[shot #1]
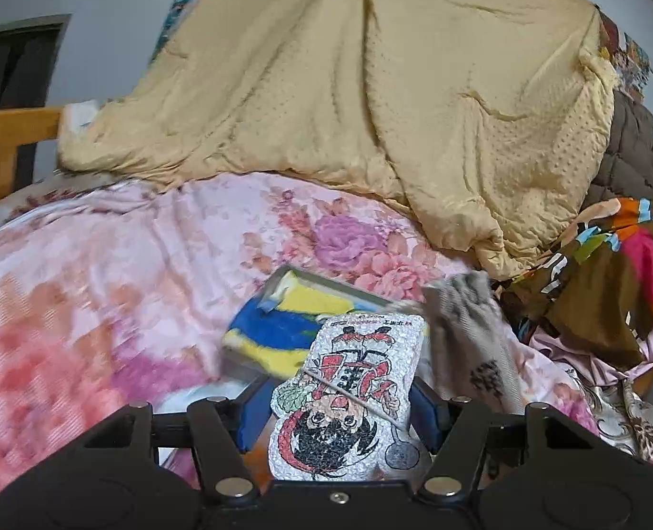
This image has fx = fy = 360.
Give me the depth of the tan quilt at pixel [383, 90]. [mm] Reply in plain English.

The estimated depth of the tan quilt at pixel [383, 90] from the camera is 800 mm.

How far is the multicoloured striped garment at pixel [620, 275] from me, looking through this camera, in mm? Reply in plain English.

Measured from the camera, the multicoloured striped garment at pixel [620, 275] is 453 mm away.

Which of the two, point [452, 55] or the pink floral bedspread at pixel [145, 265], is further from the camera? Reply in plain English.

Between point [452, 55] and the pink floral bedspread at pixel [145, 265], the one lying at greater depth is point [452, 55].

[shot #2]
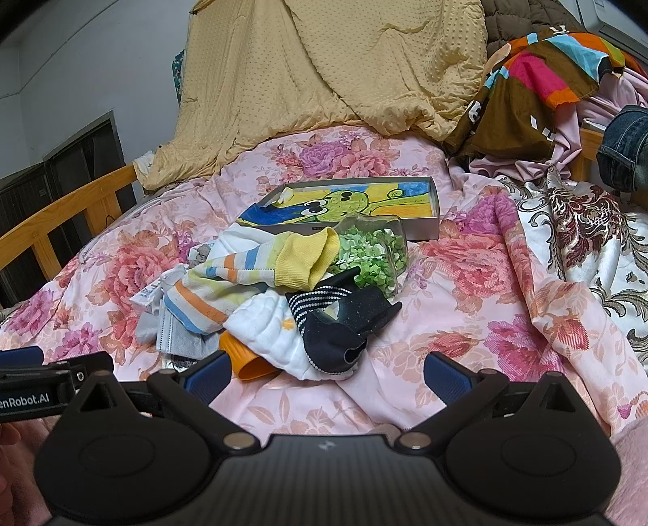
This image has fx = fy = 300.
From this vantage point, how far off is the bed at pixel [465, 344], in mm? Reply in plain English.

In camera coordinates, the bed at pixel [465, 344] has a depth of 256 mm.

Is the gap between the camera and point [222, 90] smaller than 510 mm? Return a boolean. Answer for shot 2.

false

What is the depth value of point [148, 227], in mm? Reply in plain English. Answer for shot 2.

The camera is separated from point [148, 227] by 502 mm.

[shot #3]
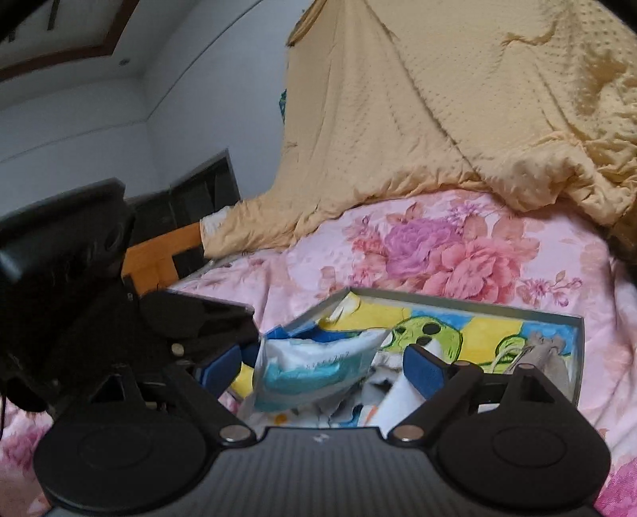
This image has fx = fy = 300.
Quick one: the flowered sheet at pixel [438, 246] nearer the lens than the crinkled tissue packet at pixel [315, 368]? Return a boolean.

false

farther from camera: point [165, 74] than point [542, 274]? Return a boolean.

true

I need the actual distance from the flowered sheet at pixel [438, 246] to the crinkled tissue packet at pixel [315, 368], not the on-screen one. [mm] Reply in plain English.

As the crow flies, the flowered sheet at pixel [438, 246] to the crinkled tissue packet at pixel [315, 368] is 338 mm.

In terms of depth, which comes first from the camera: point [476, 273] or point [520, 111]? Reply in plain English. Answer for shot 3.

The nearer to the camera, of point [476, 273] and point [520, 111], is point [476, 273].

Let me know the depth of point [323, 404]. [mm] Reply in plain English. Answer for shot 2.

Relative to the camera, point [323, 404] sits at a depth of 232 mm.

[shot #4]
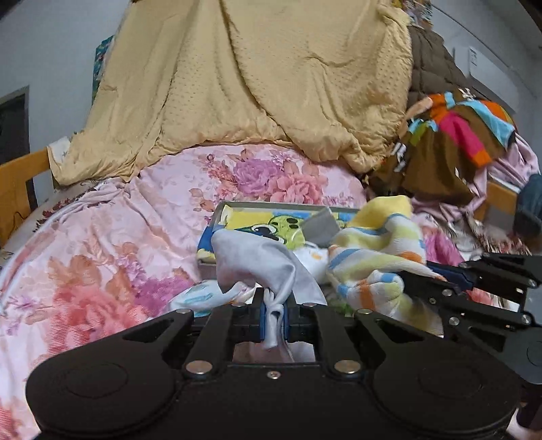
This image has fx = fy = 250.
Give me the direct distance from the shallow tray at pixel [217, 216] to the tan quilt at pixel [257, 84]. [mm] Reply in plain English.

Straight-line distance, the shallow tray at pixel [217, 216] to the tan quilt at pixel [257, 84]: 541 mm.

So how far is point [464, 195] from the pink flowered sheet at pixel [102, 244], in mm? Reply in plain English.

The segment joining point [464, 195] and the pink flowered sheet at pixel [102, 244] has a length of 728 mm.

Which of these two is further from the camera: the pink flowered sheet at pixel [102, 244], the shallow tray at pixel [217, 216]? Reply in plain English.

Of the pair the pink flowered sheet at pixel [102, 244] and the shallow tray at pixel [217, 216], the one farther out is the shallow tray.

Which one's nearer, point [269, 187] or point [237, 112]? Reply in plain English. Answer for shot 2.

The nearer to the camera, of point [269, 187] and point [237, 112], is point [269, 187].

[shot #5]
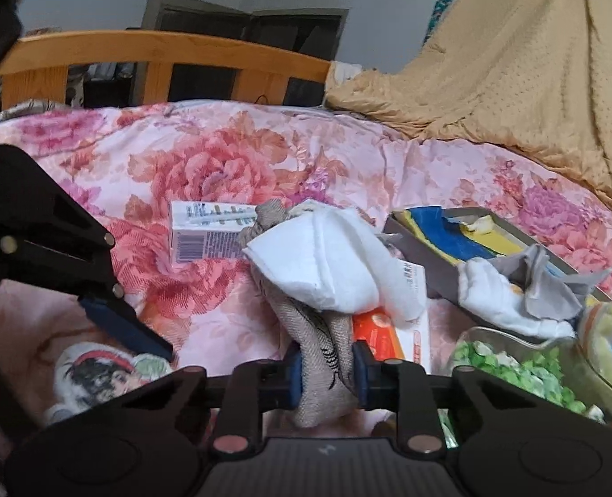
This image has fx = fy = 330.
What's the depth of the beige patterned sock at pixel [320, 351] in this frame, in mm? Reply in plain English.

The beige patterned sock at pixel [320, 351] has a depth from the camera of 134 mm.

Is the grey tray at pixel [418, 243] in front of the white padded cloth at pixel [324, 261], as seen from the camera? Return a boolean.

false

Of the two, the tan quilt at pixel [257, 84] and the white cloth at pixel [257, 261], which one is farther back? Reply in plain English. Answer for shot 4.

Ranking the tan quilt at pixel [257, 84] and the white cloth at pixel [257, 261] by depth, the farther comes out as the tan quilt.

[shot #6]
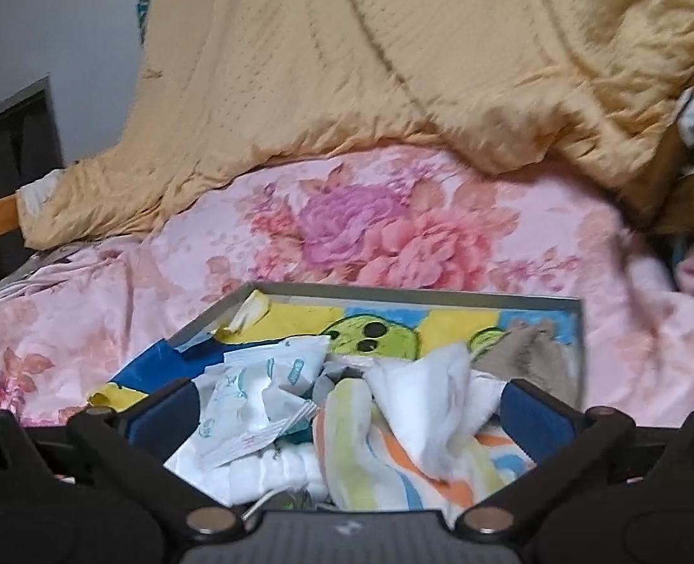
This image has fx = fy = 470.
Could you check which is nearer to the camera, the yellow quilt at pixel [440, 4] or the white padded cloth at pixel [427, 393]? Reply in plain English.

Out of the yellow quilt at pixel [440, 4] and the white padded cloth at pixel [427, 393], closest to the camera is the white padded cloth.

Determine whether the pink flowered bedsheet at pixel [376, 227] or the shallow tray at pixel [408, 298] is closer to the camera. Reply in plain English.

Depth-wise, of the pink flowered bedsheet at pixel [376, 227] and the shallow tray at pixel [408, 298], the nearer is the shallow tray.

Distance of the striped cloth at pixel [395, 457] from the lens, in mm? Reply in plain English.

The striped cloth at pixel [395, 457] has a depth from the camera of 195 mm.

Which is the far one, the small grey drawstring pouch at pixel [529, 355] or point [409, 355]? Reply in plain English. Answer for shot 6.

Between the small grey drawstring pouch at pixel [529, 355] and point [409, 355], the object deeper in the scene is point [409, 355].

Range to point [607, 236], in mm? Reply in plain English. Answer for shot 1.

From the lens, point [607, 236] is about 537 mm away.

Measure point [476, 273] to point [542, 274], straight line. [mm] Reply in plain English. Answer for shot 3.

As the crow flies, point [476, 273] to point [542, 274] is 99 mm.

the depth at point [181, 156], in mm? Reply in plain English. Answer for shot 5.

From where the picture was taken, point [181, 156] is about 309 mm away.

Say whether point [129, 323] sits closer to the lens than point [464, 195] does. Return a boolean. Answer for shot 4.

true

